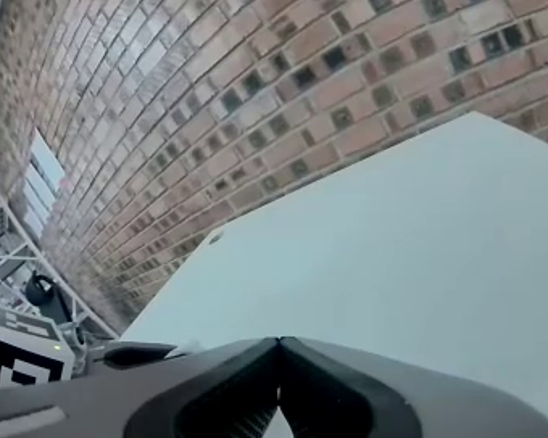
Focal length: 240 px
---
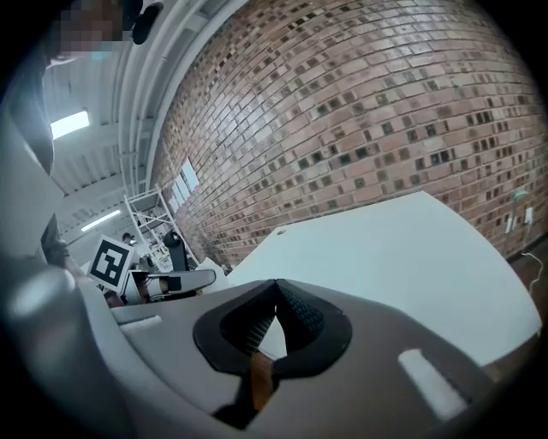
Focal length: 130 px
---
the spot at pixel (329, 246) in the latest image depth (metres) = 0.405
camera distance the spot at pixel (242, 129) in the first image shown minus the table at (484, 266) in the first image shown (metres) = 0.442
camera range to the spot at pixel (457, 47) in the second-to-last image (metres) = 0.362
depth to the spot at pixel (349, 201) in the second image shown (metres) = 0.562
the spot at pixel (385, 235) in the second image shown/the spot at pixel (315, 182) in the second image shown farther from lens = spot at pixel (315, 182) in the second image shown
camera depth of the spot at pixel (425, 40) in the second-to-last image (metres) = 0.378
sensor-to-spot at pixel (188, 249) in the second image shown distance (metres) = 2.049
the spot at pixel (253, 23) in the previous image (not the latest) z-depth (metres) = 0.463
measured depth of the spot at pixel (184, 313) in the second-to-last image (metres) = 0.420
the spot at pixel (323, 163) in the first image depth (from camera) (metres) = 0.586
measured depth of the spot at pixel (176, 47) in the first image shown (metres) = 0.538
